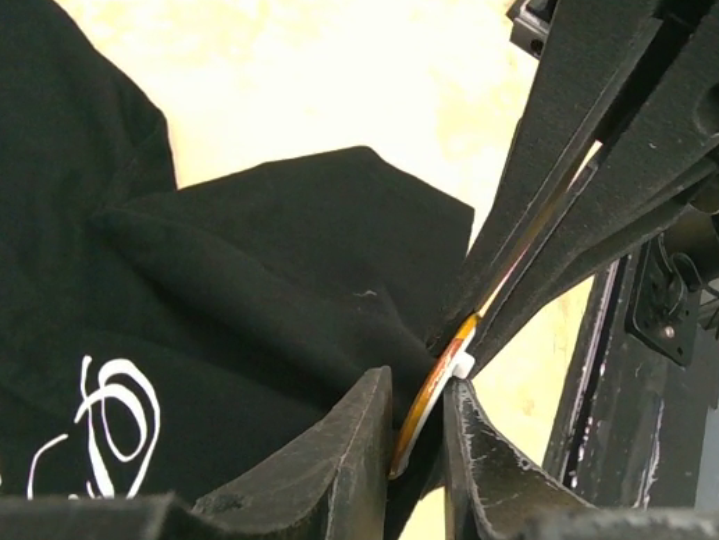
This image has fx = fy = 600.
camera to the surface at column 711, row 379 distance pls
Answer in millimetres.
That's 471 millimetres.
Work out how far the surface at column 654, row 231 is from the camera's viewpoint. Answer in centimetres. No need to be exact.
About 16 centimetres from the camera.
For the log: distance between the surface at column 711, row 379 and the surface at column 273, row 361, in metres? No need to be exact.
0.38 metres
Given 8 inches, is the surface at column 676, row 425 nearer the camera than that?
No
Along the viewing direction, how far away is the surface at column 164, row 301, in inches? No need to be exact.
Its depth is about 12 inches.
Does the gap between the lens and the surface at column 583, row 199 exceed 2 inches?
Yes
